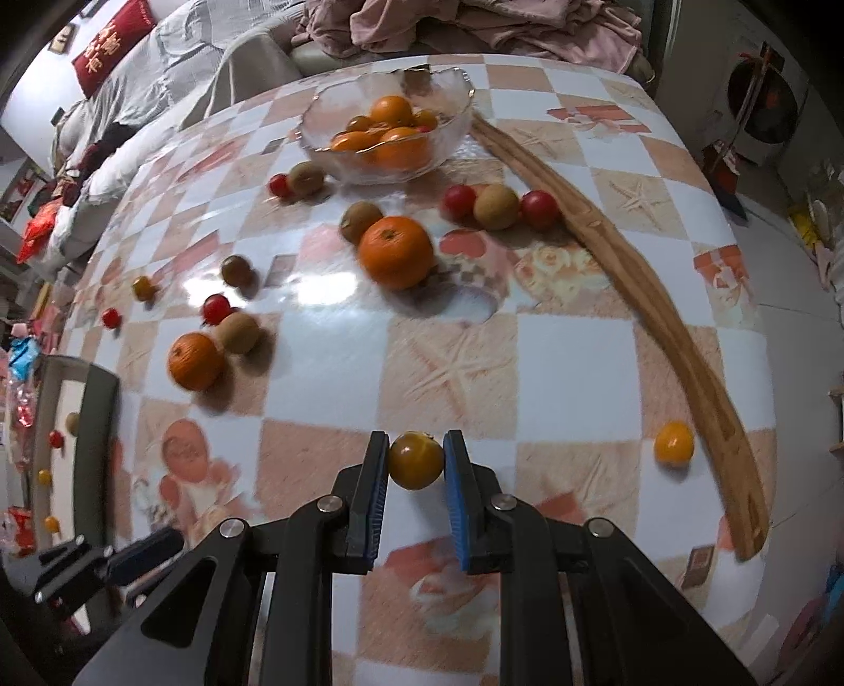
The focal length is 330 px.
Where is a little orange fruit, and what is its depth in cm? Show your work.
Pixel: (394, 251)
Endpoints: (369, 275), (424, 229)
Apparent size = sqrt((424 - 369)^2 + (275 - 229)^2) = 72 px
Actual size: about 3.5 cm
Distance from the camera = focal length * actual size / apparent size = 330 * 3.5 / 72 = 16.0 cm
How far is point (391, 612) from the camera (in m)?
0.122
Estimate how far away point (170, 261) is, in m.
0.227
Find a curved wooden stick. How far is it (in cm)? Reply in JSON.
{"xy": [637, 282], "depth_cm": 13.9}
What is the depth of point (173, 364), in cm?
15.3
